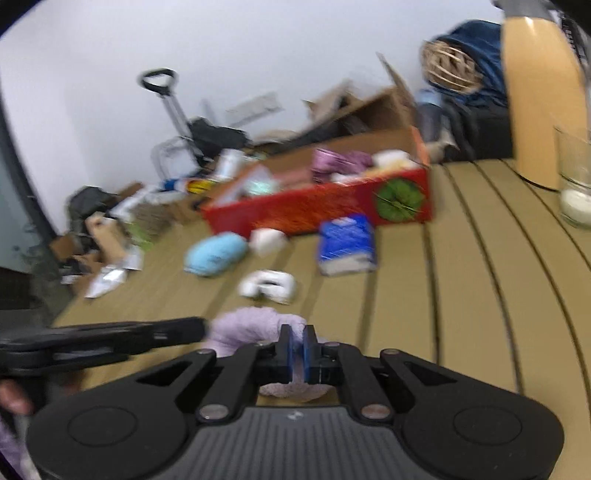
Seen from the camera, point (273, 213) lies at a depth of 14 in.
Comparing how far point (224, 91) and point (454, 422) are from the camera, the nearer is point (454, 422).
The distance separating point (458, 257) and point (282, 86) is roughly 39 in.
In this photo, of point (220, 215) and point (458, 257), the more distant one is point (220, 215).
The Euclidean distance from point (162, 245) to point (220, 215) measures 11 in.
